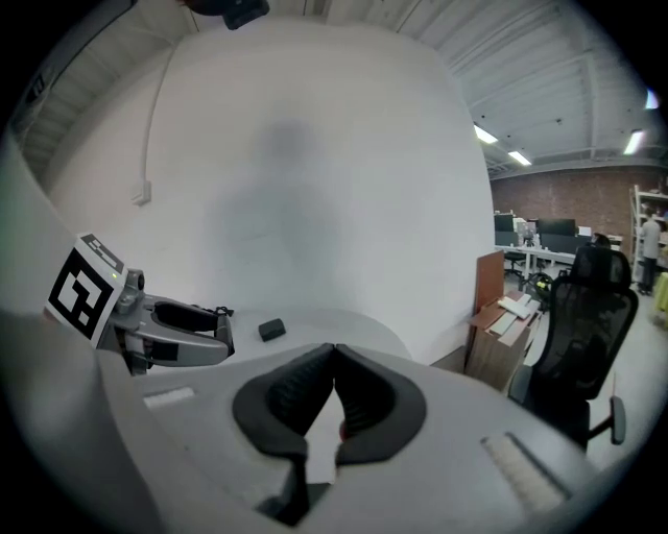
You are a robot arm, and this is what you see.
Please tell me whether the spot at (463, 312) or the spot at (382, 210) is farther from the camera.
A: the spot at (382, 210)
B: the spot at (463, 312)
B: the spot at (463, 312)
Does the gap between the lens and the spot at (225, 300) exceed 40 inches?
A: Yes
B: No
B: No
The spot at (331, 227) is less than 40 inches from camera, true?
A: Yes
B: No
A: Yes
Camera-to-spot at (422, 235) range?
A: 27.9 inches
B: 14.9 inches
A: 27.9 inches
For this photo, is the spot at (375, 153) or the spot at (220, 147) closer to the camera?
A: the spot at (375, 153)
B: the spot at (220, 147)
B: the spot at (220, 147)
